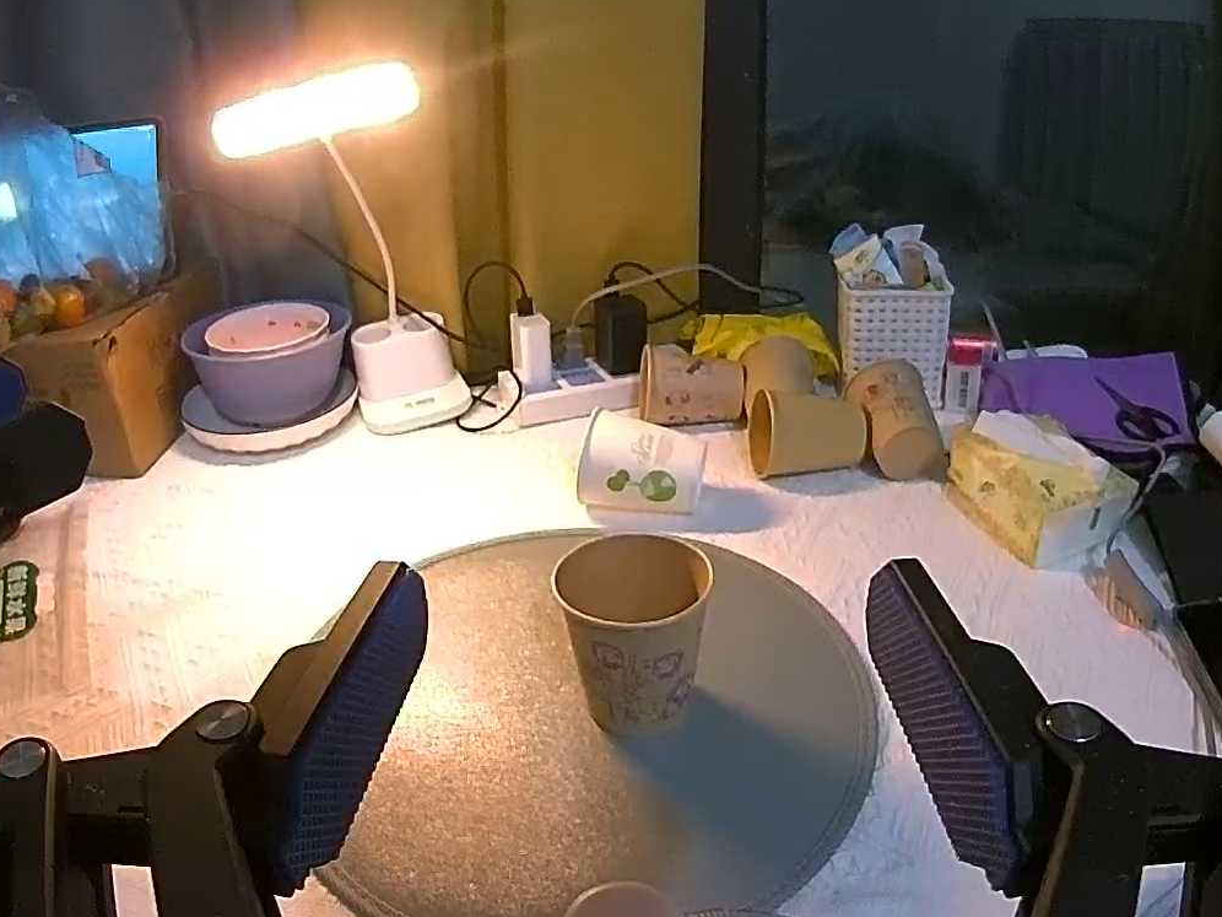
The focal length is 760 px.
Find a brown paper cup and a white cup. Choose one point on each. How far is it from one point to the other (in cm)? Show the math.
Brown paper cup: at (632, 597), depth ~ 37.1 cm
White cup: at (632, 464), depth ~ 51.9 cm
Offset across the image ~ 4.9 cm
Depth offset = 51.9 - 37.1 = 14.8 cm
Distance = sqrt(offset across the image**2 + depth offset**2) = sqrt(4.9**2 + 14.8**2) = 15.6 cm
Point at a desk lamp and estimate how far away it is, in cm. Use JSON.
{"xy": [407, 381], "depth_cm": 69.3}
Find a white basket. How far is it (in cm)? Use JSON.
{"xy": [885, 325], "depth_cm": 65.8}
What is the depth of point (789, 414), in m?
0.558
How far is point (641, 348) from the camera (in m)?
0.708
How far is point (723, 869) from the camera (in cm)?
27.1
